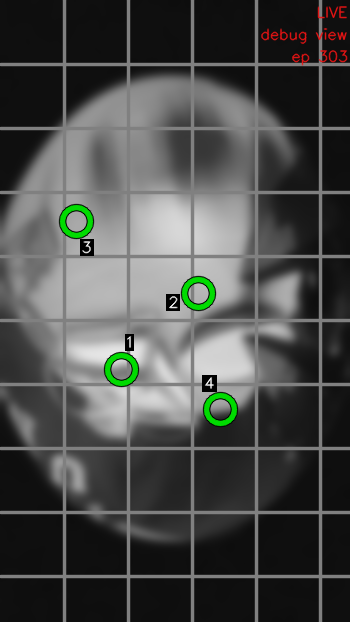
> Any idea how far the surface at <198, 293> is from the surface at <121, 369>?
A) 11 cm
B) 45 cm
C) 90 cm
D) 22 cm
A
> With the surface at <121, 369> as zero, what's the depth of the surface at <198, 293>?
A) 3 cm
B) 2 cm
A
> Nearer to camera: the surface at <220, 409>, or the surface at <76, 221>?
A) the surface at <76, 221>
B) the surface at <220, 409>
A
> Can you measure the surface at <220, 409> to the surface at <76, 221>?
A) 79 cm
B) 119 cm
A
